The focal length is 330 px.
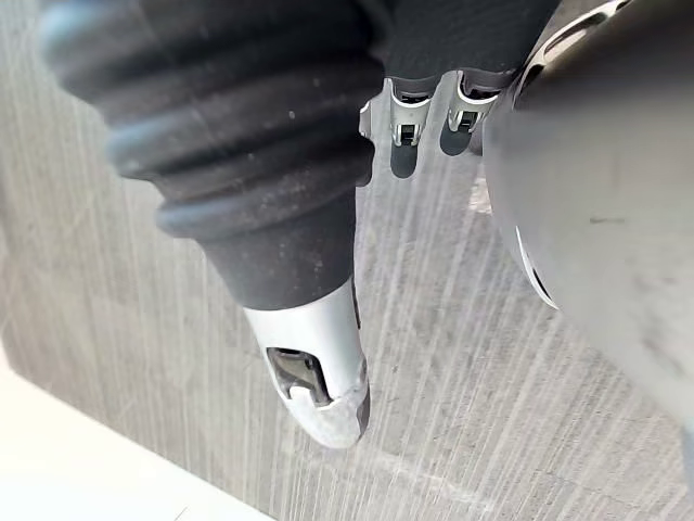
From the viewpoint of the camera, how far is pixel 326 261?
65mm

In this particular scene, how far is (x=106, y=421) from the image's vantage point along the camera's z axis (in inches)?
43.08

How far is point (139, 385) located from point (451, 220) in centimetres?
100.1

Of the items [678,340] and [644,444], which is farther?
[644,444]

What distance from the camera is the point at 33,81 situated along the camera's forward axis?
2.707 feet

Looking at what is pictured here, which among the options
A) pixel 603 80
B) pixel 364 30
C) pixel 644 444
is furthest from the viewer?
pixel 644 444

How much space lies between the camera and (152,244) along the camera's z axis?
82.8cm

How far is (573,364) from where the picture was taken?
0.57m

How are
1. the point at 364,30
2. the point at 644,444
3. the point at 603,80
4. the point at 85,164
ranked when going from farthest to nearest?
1. the point at 85,164
2. the point at 644,444
3. the point at 603,80
4. the point at 364,30

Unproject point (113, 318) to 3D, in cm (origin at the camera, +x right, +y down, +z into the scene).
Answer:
(-65.6, 13.7, 95.1)

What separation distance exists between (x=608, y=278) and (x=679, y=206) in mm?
27

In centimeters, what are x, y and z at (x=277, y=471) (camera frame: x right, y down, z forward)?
(-16.8, 54.1, 88.4)

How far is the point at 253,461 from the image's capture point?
0.91 meters

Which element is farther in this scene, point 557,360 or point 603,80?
point 557,360

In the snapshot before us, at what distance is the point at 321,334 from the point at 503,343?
63.1 cm

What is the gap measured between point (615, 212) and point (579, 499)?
818 mm

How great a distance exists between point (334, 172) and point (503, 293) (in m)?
0.60

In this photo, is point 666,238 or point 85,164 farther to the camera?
point 85,164

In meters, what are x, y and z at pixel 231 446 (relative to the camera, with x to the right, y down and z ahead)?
(-0.303, 0.493, 0.922)

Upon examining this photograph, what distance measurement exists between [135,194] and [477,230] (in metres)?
0.79

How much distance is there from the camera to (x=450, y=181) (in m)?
0.57

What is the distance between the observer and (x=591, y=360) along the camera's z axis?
0.57 meters

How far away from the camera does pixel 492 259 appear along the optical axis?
57.5 centimetres
